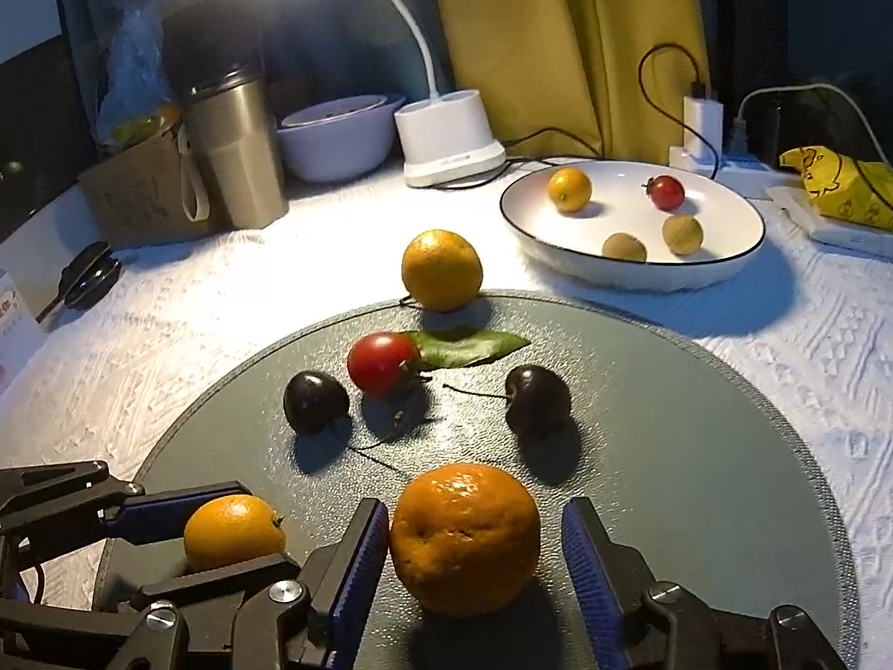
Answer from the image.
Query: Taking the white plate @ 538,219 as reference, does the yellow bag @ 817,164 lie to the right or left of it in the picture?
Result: Right.
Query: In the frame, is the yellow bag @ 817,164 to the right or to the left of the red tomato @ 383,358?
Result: Right.
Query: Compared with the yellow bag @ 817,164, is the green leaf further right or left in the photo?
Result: Left.
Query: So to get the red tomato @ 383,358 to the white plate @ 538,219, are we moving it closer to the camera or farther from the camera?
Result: Farther.
